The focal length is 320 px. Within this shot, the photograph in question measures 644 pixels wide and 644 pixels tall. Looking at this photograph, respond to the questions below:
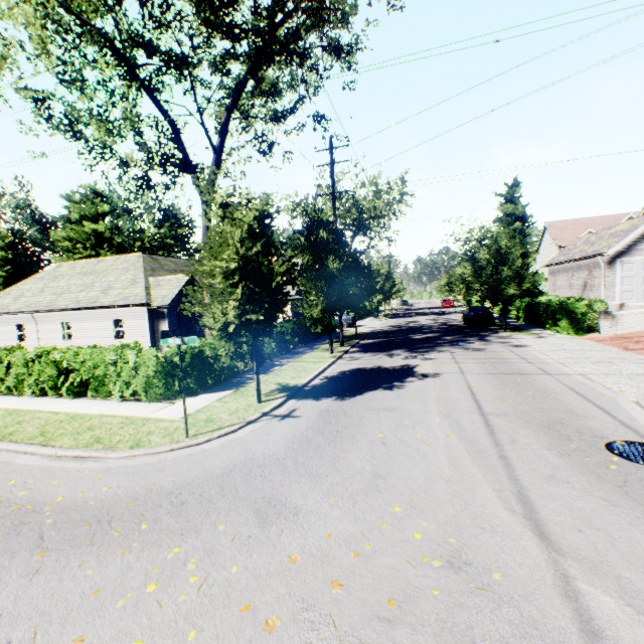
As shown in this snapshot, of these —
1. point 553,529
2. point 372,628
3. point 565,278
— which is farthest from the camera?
point 565,278

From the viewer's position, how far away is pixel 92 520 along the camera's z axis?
4.71 metres

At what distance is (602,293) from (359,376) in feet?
66.3

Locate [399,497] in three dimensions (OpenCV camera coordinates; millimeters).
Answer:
(1166, 2624, 4812)

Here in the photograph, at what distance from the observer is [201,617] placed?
315 cm

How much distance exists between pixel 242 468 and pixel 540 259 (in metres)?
62.2

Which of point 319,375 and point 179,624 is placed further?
point 319,375

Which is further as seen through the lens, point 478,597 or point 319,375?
point 319,375

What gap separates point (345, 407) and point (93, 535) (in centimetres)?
599

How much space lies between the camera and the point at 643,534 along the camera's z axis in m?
3.83

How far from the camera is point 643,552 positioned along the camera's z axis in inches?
141

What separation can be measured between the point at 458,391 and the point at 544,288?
57464 millimetres

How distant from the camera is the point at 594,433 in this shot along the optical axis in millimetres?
6543

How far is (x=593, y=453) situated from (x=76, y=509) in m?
8.68

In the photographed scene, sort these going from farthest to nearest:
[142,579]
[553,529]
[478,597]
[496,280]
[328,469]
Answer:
1. [496,280]
2. [328,469]
3. [553,529]
4. [142,579]
5. [478,597]

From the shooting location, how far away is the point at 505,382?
10.3m

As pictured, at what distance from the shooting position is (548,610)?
119 inches

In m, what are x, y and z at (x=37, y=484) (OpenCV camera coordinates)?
(-5.16, 2.95, 5.85)

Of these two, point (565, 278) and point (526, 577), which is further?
point (565, 278)

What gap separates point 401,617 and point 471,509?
1943mm

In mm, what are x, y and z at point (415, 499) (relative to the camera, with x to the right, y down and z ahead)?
(1372, 2618, 4746)

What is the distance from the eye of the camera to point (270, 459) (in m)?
6.22

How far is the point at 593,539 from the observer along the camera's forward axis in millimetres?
3803
